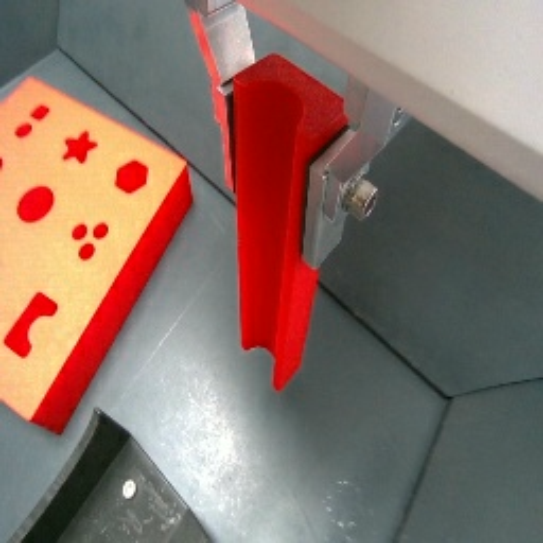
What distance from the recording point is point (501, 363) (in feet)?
0.948

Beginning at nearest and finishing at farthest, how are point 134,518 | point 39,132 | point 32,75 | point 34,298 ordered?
point 134,518
point 34,298
point 39,132
point 32,75

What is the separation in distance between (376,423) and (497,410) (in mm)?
101

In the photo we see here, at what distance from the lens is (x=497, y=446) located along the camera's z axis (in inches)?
10.53

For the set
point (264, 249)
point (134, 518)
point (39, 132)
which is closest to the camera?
point (264, 249)

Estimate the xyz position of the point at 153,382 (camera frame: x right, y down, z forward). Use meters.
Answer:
(-0.107, 0.080, 0.317)

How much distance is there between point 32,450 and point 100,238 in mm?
153

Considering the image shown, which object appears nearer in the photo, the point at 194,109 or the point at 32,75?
the point at 194,109

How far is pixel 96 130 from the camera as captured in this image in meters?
0.371

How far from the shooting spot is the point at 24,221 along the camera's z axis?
12.64 inches

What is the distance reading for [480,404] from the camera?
296 mm

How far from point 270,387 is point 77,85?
0.423m

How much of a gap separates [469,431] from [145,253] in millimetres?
328

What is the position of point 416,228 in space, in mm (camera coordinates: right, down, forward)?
(141, -30, 306)

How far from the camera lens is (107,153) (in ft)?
1.176

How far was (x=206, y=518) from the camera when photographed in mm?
276

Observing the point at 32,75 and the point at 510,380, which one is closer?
the point at 510,380

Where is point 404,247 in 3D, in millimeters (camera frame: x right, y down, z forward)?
(132, -17, 313)

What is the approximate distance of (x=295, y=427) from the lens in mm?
307

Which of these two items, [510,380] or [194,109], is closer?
[510,380]

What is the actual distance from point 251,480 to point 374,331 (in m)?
0.162

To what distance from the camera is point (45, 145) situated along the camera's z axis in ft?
1.182

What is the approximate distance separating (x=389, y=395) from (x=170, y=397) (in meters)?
0.210
